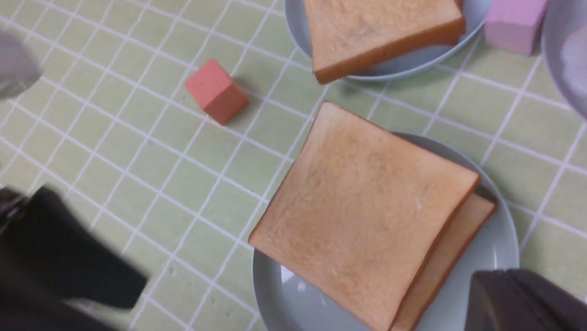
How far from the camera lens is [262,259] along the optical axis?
0.390 metres

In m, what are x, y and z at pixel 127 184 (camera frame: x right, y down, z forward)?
(-0.156, 0.018, 0.485)

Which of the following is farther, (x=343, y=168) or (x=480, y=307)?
(x=343, y=168)

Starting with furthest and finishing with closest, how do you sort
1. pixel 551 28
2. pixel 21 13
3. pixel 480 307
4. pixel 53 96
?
pixel 21 13 > pixel 53 96 > pixel 551 28 > pixel 480 307

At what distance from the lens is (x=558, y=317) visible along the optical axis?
0.088 m

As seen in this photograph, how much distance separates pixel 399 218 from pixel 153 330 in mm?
230

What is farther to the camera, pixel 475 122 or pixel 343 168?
pixel 475 122

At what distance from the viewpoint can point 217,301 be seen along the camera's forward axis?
1.342ft

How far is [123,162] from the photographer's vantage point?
49.6cm

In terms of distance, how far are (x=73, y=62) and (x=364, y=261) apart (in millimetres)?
414

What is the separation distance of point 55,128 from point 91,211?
0.115 metres

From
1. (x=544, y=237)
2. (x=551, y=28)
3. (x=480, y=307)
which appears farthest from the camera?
(x=551, y=28)

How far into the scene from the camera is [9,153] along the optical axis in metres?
0.561

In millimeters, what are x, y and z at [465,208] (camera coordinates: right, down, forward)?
(113, 28, 334)

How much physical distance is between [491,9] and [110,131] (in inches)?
14.30

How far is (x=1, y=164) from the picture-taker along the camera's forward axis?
1.836 ft

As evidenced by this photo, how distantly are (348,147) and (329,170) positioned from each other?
0.80 inches

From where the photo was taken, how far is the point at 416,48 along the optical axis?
1.286ft

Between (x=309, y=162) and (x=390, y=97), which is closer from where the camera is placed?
(x=309, y=162)

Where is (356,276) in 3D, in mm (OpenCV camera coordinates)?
(41, 72, 328)

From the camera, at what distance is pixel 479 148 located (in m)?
0.373

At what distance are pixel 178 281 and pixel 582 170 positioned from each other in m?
0.316

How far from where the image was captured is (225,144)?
459 millimetres
